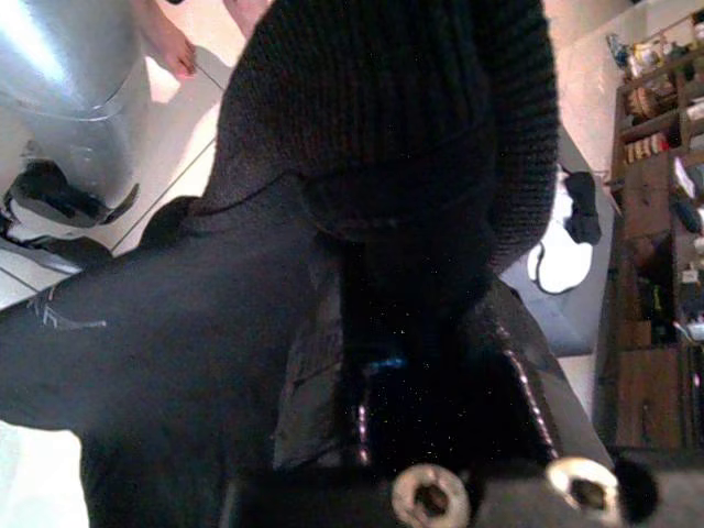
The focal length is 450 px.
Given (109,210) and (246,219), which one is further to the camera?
(109,210)

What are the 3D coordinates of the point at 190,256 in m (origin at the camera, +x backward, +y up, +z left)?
(-0.125, 0.000, 0.046)

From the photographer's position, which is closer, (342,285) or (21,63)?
(342,285)

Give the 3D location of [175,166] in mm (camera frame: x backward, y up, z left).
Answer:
(-788, 165, 320)

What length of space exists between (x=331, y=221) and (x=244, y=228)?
0.145ft

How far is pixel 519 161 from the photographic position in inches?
2.49

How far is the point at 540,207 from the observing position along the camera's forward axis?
6.9cm

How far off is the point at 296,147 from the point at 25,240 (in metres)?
0.584

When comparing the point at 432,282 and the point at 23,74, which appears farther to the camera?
the point at 23,74

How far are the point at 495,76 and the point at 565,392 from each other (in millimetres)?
44

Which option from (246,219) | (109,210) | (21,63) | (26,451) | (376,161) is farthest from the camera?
(26,451)

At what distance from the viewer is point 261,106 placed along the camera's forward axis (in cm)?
7.0

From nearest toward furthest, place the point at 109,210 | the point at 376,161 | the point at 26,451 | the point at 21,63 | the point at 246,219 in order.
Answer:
1. the point at 376,161
2. the point at 246,219
3. the point at 21,63
4. the point at 109,210
5. the point at 26,451

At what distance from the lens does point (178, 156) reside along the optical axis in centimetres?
79.5

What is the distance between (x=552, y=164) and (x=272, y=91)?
4.4cm

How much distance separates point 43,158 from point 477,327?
397 millimetres

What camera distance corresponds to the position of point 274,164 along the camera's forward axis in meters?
0.076

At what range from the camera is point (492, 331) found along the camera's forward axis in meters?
0.061

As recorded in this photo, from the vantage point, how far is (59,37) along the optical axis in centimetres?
21.7

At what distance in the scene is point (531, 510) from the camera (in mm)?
53

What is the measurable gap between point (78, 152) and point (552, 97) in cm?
33.1

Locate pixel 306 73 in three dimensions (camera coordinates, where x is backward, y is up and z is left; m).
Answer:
(-0.060, 0.026, 0.006)

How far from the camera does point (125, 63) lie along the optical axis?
0.257 metres
